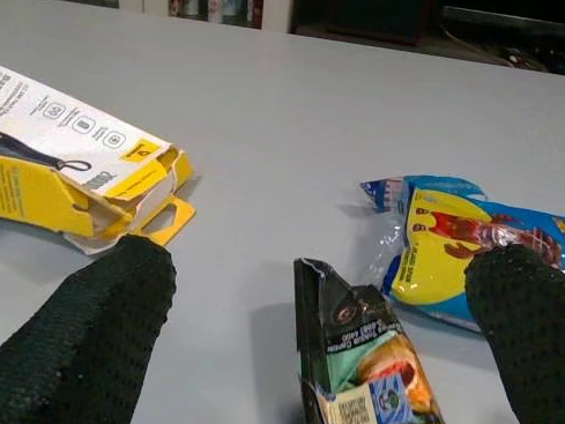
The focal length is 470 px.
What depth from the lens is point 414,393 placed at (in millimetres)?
164

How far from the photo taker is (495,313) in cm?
9.0

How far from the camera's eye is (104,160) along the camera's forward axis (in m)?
0.28

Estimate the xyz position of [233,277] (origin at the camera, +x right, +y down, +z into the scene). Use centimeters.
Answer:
(-2.5, 3.5, 24.4)

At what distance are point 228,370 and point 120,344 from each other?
132mm

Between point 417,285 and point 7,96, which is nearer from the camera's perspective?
point 417,285

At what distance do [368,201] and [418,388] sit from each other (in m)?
0.17

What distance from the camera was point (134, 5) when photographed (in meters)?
1.12

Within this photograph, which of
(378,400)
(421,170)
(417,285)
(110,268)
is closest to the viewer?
(110,268)

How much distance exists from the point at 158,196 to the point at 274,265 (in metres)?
0.08

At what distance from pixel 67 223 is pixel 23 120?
11.5 centimetres

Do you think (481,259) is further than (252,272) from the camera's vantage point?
No

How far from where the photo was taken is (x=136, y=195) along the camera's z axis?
259 millimetres

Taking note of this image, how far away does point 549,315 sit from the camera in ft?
0.24

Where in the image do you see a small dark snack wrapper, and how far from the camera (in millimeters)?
(371, 394), 170 millimeters

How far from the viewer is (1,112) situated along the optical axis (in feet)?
1.02

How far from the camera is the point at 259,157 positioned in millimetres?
353

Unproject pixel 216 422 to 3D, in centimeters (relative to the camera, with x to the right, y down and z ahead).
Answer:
(-2.5, 8.1, 17.7)
